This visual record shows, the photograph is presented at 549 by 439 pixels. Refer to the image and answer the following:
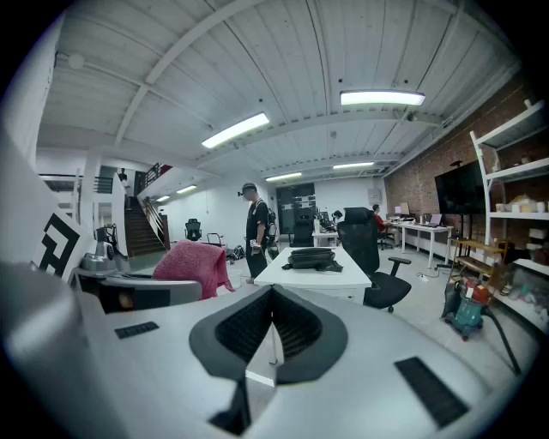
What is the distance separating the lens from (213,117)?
1723 mm

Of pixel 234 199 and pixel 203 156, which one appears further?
pixel 234 199

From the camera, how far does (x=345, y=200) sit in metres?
4.686

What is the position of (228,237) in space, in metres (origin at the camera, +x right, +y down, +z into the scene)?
(-1.484, 0.532, 4.104)

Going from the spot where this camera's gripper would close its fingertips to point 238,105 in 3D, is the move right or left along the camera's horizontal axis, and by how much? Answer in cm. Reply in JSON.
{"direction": "left", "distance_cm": 54.5}

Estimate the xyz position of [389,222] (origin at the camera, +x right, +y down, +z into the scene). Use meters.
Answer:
(3.361, 0.021, 3.049)

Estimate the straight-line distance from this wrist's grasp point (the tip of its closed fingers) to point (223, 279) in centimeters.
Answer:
11.1

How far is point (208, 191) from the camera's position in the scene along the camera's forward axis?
4.353 meters

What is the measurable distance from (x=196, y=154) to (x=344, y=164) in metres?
4.037

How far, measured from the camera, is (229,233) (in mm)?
4100

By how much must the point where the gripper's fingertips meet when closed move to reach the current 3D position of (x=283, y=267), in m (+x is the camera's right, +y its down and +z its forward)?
(0.069, 0.245, 0.700)

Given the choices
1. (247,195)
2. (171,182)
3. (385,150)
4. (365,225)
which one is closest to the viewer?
(365,225)

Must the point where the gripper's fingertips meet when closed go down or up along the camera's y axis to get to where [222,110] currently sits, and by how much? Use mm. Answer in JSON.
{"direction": "up", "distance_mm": 1827}

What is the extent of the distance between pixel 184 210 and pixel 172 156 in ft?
9.057

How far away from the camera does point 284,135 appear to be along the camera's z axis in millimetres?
2193

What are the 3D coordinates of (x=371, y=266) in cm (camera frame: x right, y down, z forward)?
(102.9, 46.7, 113.1)

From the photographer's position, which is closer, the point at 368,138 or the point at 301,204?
the point at 368,138

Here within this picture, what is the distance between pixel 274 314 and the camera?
0.098m

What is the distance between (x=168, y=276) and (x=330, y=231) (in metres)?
2.547

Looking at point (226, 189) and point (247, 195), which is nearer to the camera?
point (247, 195)

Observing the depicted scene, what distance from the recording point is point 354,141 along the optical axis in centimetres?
264.3

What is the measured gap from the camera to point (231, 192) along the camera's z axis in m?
4.066

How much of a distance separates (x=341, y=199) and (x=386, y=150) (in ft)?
7.757

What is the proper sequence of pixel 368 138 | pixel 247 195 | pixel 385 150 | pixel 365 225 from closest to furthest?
pixel 365 225, pixel 247 195, pixel 368 138, pixel 385 150

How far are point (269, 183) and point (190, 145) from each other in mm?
3244

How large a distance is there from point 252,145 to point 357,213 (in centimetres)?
240.7

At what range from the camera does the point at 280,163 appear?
392.7 centimetres
